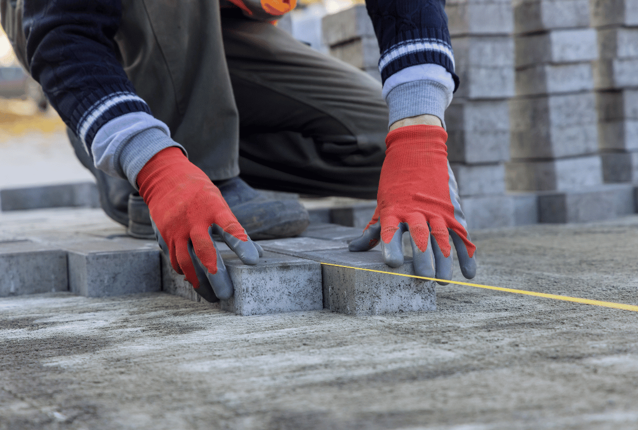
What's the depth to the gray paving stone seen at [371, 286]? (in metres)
1.14
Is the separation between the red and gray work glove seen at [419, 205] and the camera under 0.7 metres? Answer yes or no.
no
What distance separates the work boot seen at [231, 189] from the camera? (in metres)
1.48
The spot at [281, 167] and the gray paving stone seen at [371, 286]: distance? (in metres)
0.69
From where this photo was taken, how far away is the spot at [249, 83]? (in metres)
1.70
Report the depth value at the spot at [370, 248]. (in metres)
1.29
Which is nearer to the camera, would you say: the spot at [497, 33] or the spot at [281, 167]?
spot at [281, 167]
